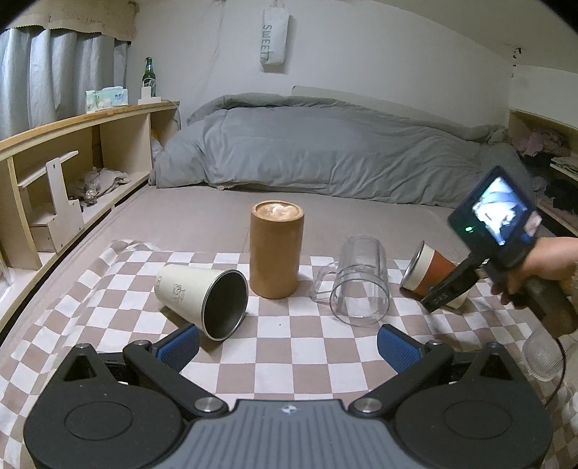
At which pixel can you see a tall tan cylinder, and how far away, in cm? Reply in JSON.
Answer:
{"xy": [276, 248], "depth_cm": 33.8}

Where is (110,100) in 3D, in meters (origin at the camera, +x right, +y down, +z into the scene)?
(-0.643, -0.590, 0.683)

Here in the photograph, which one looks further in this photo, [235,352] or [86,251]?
[86,251]

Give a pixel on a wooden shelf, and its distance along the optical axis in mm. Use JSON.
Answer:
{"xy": [72, 173], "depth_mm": 701}

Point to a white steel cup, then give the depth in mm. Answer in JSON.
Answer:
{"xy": [202, 298], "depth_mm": 265}

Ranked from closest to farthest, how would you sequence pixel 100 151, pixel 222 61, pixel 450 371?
1. pixel 450 371
2. pixel 100 151
3. pixel 222 61

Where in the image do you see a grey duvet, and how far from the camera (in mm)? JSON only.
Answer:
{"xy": [326, 154], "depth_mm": 941}

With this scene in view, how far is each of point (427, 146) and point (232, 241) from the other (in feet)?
3.310

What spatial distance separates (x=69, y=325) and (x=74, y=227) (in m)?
0.324

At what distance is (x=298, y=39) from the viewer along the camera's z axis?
3.153 feet

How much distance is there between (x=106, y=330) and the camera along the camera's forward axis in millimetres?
285

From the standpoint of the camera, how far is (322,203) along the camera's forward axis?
0.922m

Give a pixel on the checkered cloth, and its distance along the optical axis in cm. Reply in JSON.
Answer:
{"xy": [289, 346], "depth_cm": 30.8}

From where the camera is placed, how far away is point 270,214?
1.097ft

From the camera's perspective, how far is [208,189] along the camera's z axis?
924 millimetres

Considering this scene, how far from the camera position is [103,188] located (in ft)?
2.333

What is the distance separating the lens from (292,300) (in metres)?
0.377

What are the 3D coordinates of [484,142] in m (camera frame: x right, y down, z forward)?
(1.176, -0.726, 1.177)

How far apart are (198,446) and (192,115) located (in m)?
1.287

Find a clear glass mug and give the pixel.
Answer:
(355, 285)

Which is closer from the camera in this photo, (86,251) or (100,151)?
(86,251)

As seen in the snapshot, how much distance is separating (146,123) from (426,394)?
3.736 ft

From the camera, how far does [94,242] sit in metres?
0.533
